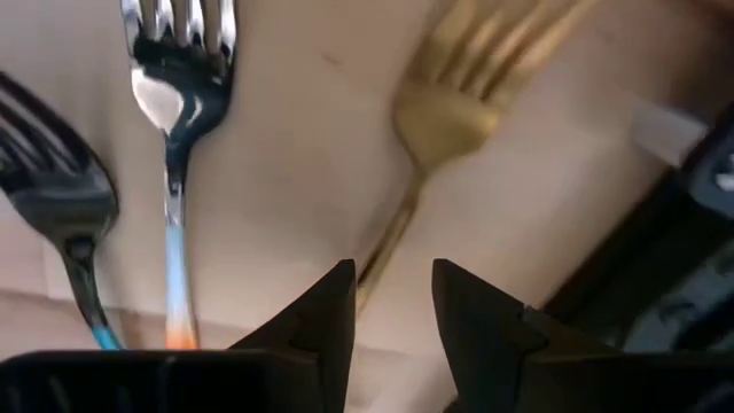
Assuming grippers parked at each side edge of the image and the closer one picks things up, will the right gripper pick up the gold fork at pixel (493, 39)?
Yes
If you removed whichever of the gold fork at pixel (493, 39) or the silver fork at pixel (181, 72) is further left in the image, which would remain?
The gold fork
